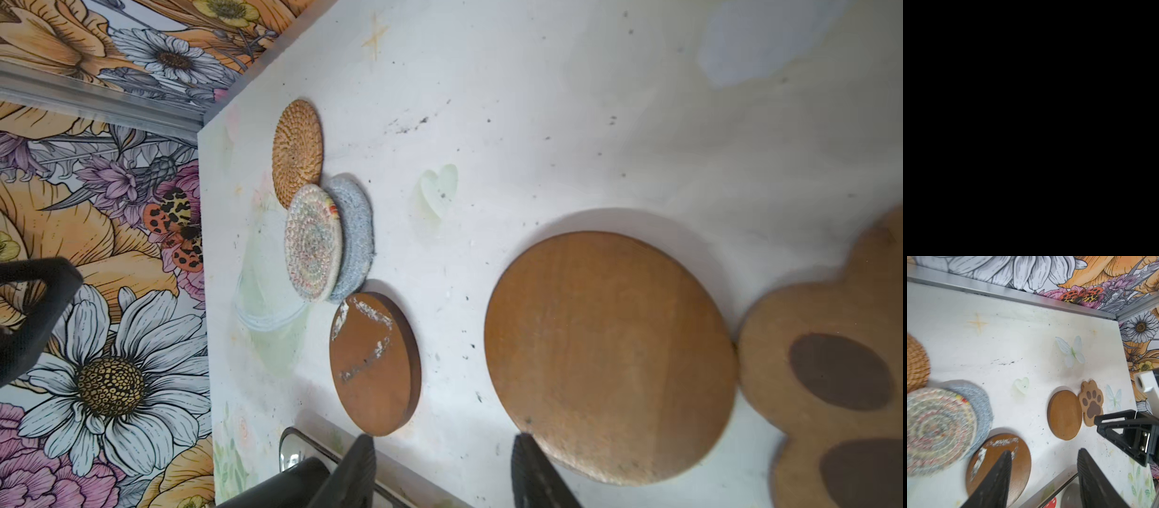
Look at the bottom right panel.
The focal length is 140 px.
gripper tip distance to the paw coaster located at x=1092, y=402 = 35 cm
